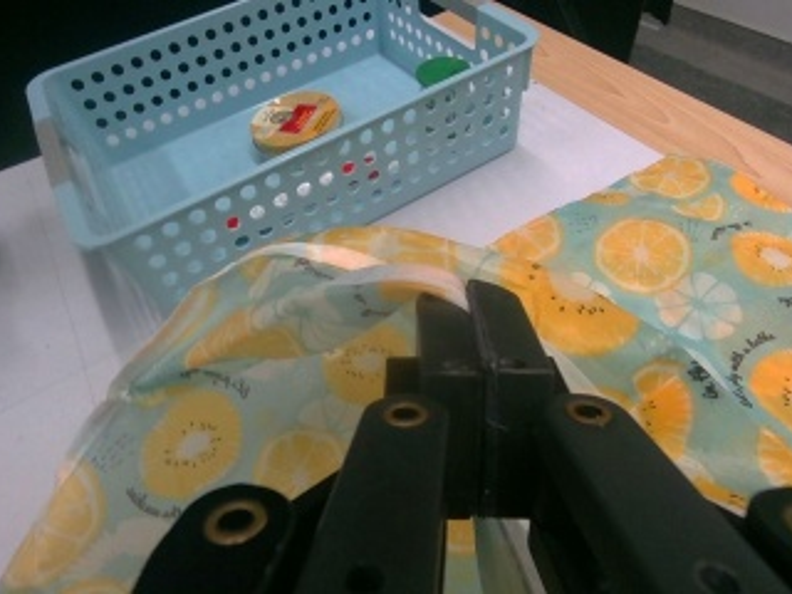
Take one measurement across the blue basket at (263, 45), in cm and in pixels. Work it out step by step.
Real span ≈ 28.9 cm
Edge pixels: (59, 208), (534, 36)
Apparent span = √((534 - 59)² + (208 - 36)²) = 505 px
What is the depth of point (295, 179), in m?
0.30
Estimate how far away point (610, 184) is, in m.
0.36
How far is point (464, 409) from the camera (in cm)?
8.1
